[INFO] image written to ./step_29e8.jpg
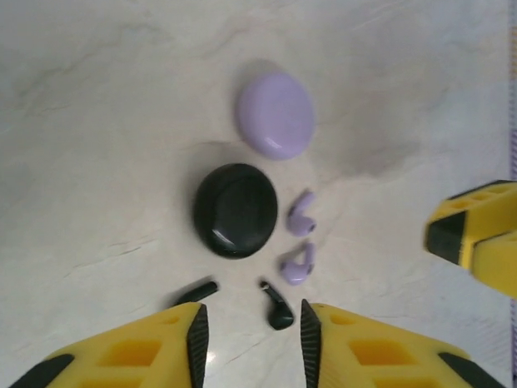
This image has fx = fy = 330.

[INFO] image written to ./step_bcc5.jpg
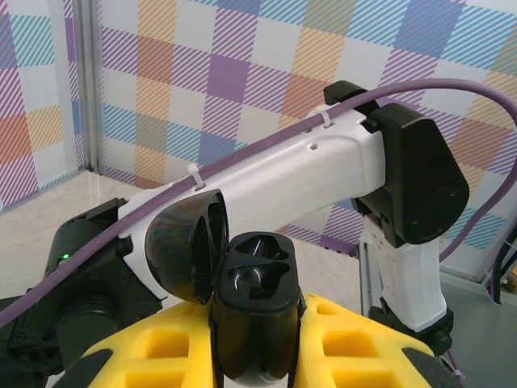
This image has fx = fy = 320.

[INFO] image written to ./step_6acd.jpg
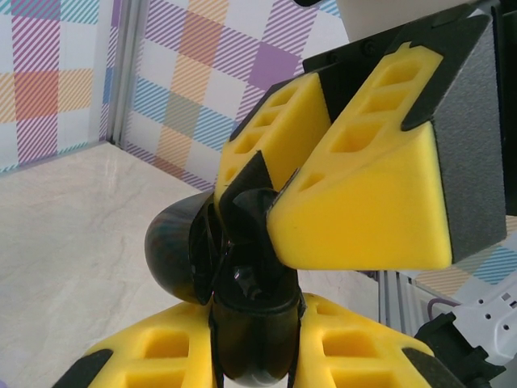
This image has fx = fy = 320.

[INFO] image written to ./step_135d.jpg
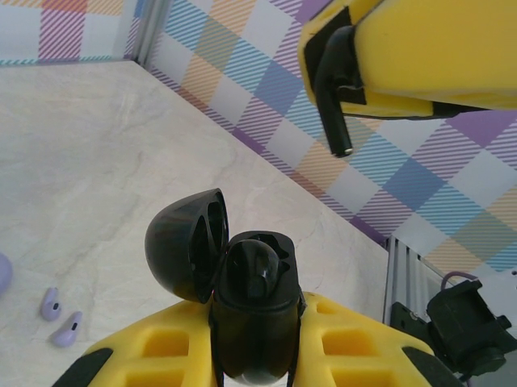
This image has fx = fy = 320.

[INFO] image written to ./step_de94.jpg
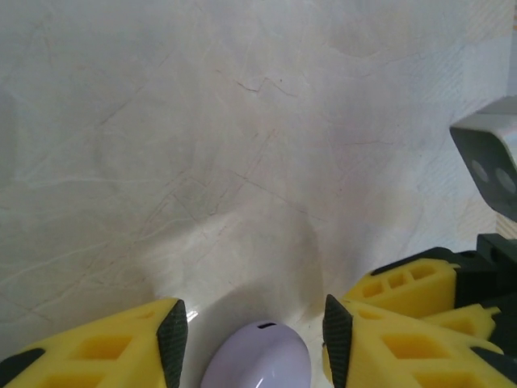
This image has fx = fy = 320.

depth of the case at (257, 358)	10.5 cm
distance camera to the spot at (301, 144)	13.6 cm
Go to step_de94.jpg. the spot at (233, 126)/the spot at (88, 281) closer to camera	The spot at (88, 281)
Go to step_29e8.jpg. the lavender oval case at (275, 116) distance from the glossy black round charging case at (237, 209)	5.5 cm
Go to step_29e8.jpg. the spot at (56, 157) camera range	12.8 cm
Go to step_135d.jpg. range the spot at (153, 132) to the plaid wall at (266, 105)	27.8 cm
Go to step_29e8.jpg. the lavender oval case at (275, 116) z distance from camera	17.5 cm
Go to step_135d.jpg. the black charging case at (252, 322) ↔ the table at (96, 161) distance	44.1 cm
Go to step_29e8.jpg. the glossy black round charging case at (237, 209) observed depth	16.0 cm
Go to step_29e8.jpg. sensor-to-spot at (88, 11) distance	13.6 cm
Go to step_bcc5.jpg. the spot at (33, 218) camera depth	62.0 cm
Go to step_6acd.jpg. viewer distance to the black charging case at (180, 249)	7.3 cm
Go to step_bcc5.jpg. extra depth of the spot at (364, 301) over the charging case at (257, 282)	52.5 cm
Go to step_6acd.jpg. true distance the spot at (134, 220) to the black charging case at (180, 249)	54.2 cm
